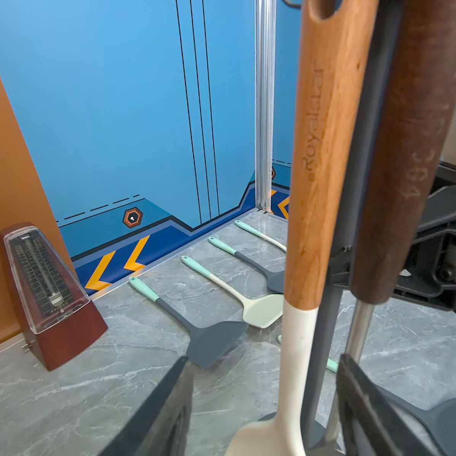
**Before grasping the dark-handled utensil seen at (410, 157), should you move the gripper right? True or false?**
true

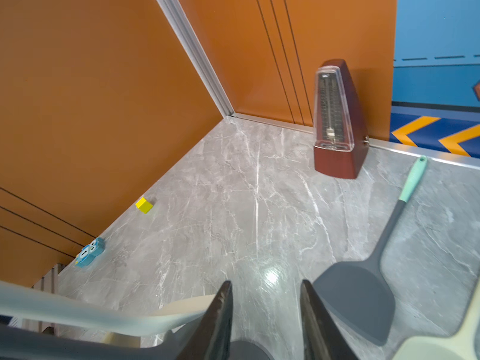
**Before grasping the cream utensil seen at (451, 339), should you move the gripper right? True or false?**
true

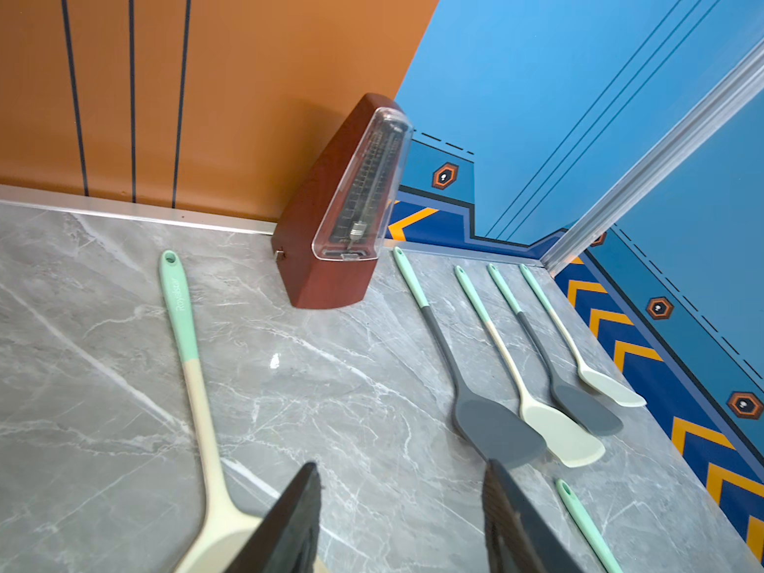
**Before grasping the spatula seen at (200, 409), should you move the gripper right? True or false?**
false

